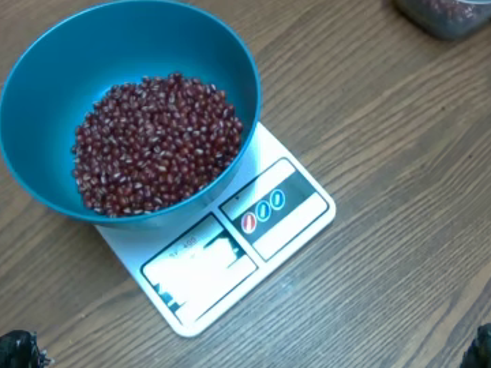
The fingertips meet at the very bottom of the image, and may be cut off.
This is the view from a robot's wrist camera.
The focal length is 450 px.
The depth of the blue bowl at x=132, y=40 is thirty-four centimetres.
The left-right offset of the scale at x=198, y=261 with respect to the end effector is four centimetres to the left.
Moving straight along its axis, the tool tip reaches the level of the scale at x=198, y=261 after twenty centimetres.
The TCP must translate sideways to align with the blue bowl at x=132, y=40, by ten centimetres to the left.
